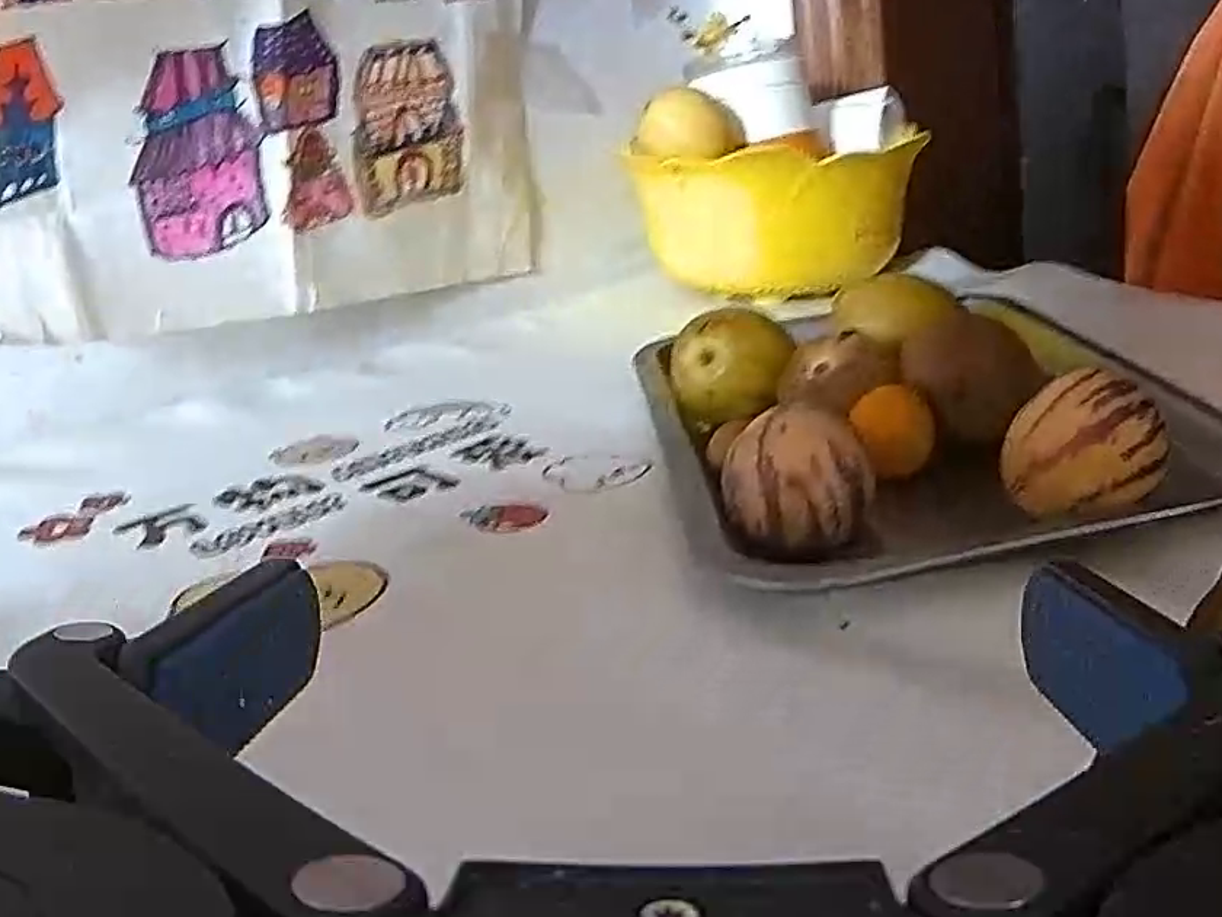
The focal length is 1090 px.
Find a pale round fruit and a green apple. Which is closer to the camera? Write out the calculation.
Pale round fruit: at (685, 121), depth ≈ 64.3 cm
Green apple: at (728, 367), depth ≈ 43.4 cm
Compare the depths: 43.4 < 64.3
Answer: green apple
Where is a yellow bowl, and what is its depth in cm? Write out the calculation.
Position in the image: (777, 213)
Opposite edges: (643, 223), (904, 213)
Size in pixels = sqrt((904 - 643)^2 + (223 - 213)^2) = 261 px
Physical size ≈ 17.0 cm
Distance = focal length * physical size / size in pixels = 1090 * 17.0 / 261 = 71.0 cm
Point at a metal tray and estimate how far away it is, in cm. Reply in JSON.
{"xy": [1196, 453], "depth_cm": 35.8}
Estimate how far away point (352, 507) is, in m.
0.391
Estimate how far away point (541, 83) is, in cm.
72.0
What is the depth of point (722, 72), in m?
0.678
